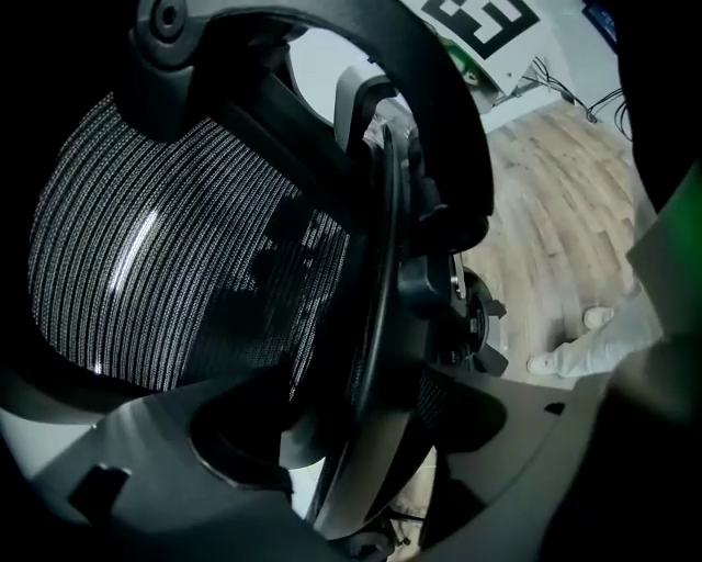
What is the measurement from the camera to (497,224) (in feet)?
2.88

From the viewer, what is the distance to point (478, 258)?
949mm

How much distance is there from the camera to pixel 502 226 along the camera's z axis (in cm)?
83.8
